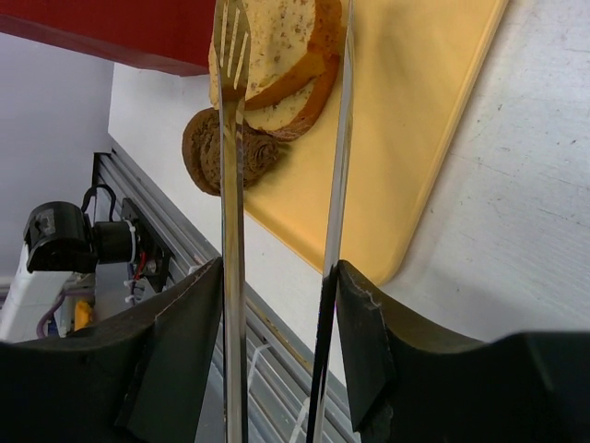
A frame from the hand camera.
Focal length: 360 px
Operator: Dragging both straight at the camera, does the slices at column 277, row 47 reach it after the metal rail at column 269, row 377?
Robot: no
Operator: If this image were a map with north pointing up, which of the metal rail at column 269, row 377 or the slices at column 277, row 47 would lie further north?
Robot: the slices
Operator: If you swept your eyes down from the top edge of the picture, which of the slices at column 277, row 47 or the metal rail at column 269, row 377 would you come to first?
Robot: the slices
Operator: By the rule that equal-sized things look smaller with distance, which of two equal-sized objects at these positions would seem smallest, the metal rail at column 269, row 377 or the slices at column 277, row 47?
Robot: the metal rail
